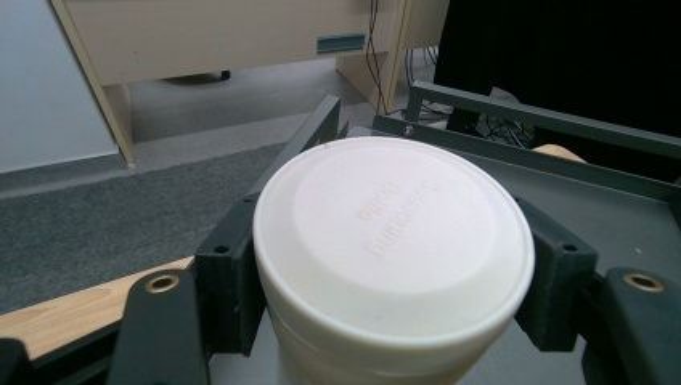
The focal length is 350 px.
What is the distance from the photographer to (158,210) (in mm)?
1353

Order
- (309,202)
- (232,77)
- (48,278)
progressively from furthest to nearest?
(232,77), (48,278), (309,202)

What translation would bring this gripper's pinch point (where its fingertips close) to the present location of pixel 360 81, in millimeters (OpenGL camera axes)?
(105, 665, -1926)

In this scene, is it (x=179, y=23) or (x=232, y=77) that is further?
(x=232, y=77)

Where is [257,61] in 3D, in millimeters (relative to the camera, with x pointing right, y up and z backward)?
(-344, 544, -1439)

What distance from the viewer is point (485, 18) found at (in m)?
1.152

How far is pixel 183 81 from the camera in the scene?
2044 millimetres

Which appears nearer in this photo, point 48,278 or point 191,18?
point 48,278

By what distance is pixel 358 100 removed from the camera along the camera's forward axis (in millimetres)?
2036

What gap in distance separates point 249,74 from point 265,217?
2.290m

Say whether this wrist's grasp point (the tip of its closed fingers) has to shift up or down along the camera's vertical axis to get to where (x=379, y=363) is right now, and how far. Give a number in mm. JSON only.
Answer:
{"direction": "down", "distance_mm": 22}

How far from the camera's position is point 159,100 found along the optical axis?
1.869m

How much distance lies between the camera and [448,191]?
0.081m

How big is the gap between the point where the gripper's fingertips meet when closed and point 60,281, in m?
1.386

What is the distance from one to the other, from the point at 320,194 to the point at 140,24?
4.794 ft

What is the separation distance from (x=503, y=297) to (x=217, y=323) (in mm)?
58

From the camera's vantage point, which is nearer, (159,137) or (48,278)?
(48,278)

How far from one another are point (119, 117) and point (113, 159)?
0.183 m

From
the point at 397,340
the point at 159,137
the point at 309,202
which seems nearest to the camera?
the point at 397,340

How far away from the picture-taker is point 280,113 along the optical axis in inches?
73.37

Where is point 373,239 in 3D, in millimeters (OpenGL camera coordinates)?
(6, -9, -70)

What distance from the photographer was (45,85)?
1241 millimetres

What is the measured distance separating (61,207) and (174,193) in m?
0.410

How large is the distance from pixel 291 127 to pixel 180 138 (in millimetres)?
537

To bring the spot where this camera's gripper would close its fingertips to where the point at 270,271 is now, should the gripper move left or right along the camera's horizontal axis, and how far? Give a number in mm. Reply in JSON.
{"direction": "left", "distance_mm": 23}

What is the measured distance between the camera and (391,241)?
0.229ft

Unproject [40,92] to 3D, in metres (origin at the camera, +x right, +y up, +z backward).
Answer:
(-1.080, 0.364, -1.246)
